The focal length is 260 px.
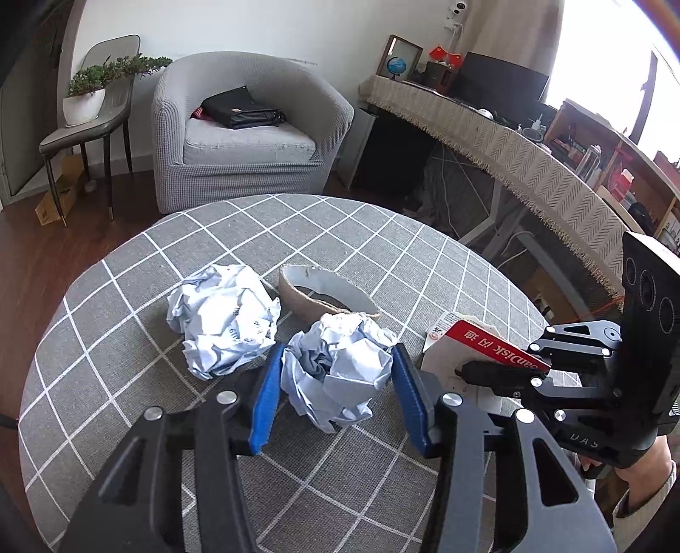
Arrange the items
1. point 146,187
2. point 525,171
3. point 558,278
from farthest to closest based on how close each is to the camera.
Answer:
1. point 146,187
2. point 558,278
3. point 525,171

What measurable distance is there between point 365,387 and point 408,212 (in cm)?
151.1

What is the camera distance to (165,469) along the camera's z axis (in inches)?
1.78

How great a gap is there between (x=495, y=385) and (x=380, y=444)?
0.075m

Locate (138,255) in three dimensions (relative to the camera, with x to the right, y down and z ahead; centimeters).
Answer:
(-13.9, -1.9, 14.3)

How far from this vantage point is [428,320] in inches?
7.44

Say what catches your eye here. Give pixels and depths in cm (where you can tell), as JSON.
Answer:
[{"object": "grey armchair", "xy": [247, 128], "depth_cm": 82.6}, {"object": "potted plant", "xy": [92, 92]}, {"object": "torn cardboard ring", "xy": [323, 294]}, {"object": "round grey checked table", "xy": [349, 238], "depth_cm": 23.0}, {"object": "cloth-covered desk", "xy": [510, 145], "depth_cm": 62.2}]

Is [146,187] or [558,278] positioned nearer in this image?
[558,278]

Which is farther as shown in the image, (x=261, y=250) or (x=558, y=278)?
(x=558, y=278)

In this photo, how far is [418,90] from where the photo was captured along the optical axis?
0.916 meters

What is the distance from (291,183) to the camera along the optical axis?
948 mm

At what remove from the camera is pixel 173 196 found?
730 millimetres

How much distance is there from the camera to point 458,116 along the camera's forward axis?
2.546ft

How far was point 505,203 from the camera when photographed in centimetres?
91.9

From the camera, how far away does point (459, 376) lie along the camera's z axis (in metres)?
0.148

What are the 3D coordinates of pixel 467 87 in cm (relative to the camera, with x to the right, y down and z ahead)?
(76.3, -114.1, 107.5)

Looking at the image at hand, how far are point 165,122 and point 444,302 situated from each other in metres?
0.811

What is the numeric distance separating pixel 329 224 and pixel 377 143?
1275 millimetres
